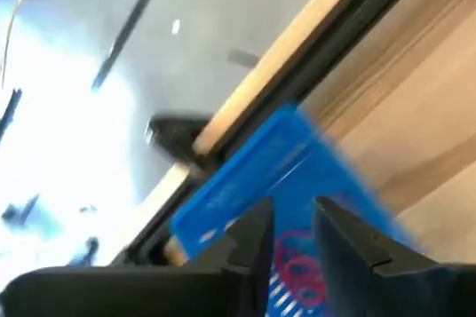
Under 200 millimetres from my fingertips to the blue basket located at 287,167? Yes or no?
Yes

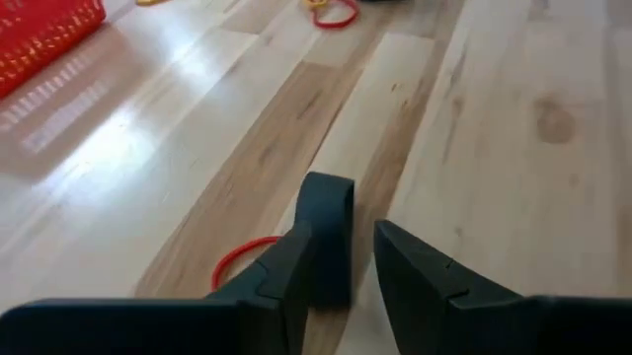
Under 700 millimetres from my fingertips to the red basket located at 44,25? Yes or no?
Yes

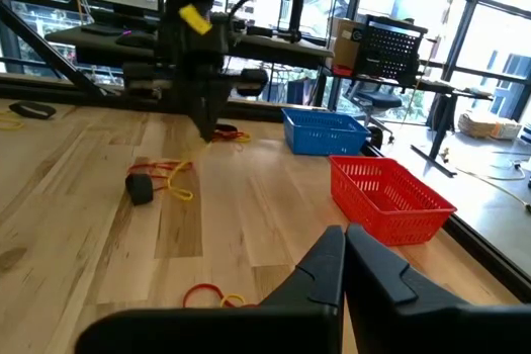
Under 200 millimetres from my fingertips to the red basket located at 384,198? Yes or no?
No

